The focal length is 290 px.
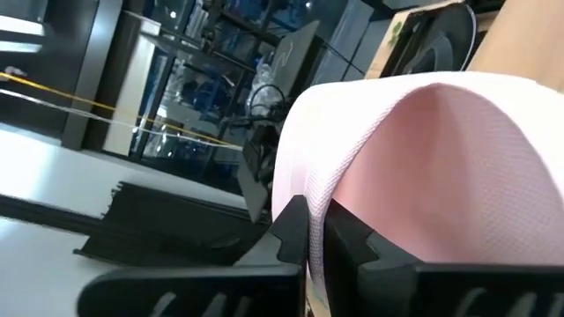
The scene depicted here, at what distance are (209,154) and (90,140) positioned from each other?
4.531 ft

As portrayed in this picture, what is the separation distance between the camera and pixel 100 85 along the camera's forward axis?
3170 mm

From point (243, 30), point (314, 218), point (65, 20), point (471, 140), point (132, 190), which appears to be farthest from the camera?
point (132, 190)

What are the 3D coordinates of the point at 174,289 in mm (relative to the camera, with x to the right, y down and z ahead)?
(-14, 16, 35)

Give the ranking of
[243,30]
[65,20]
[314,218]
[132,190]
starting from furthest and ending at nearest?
[132,190] > [65,20] > [243,30] > [314,218]

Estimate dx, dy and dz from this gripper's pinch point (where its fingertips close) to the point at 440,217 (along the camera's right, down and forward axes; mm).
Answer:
(66, 11, 34)

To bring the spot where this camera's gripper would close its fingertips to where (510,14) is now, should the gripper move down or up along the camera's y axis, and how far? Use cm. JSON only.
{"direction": "up", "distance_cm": 17.2}

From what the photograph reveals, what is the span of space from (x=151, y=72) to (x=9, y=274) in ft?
7.737

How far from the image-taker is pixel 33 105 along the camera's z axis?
306.2cm

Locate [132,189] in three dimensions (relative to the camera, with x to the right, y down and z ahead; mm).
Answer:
(-1848, 363, 3399)

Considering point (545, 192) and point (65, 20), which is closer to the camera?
point (545, 192)

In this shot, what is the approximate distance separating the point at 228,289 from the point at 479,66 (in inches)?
14.88

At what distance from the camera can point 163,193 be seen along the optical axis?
3515 mm

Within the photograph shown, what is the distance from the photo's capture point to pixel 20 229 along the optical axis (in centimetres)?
271.1

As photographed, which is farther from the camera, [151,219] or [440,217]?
[151,219]

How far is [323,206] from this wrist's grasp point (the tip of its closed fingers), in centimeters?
2.1

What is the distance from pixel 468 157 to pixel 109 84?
12.455 ft

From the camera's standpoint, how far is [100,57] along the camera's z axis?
3.002 meters

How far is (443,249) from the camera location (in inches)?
5.55

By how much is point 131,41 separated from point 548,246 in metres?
3.775

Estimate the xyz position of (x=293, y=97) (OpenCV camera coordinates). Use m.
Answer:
(0.024, -0.227, 1.047)

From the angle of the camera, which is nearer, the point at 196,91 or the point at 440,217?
the point at 440,217

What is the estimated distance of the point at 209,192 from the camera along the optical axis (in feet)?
12.642

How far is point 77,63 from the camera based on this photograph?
9.761ft

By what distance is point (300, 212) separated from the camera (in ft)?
0.290

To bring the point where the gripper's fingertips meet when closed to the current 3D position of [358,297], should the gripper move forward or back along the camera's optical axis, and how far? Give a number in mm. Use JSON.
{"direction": "back", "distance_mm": 50}

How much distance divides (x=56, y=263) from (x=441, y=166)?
3.583m
